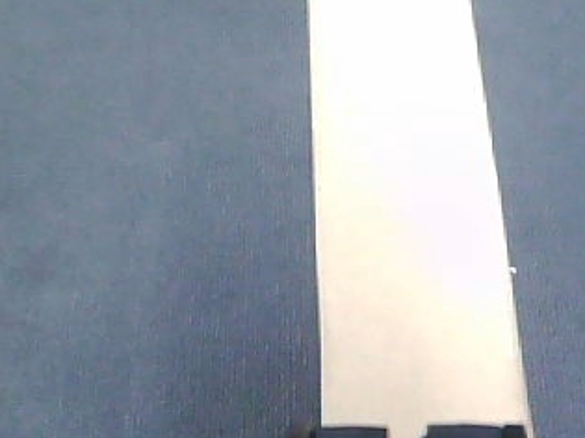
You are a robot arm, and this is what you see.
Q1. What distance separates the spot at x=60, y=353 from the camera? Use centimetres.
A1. 44.3

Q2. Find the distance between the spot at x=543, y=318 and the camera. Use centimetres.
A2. 41.4

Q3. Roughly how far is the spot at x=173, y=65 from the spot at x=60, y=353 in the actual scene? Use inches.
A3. 7.1

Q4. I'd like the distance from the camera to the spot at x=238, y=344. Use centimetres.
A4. 43.0

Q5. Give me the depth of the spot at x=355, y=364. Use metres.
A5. 0.189

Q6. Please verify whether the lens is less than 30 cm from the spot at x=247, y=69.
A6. no

